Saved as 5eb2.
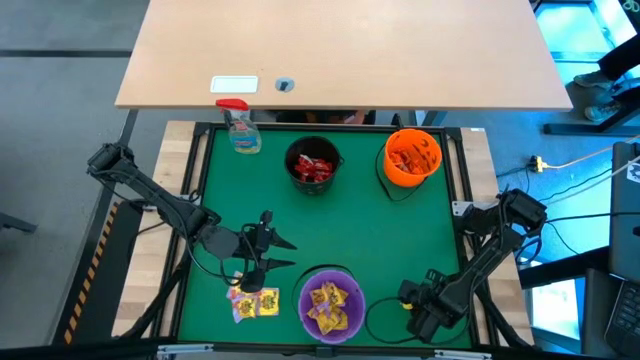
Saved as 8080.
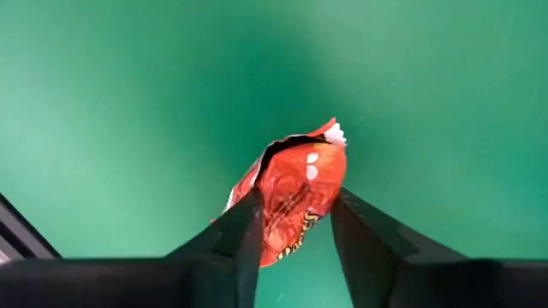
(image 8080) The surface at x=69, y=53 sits 99 millimetres from the camera.
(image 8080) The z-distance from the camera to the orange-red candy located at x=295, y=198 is 96 millimetres.
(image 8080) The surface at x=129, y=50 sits 99 millimetres from the camera.
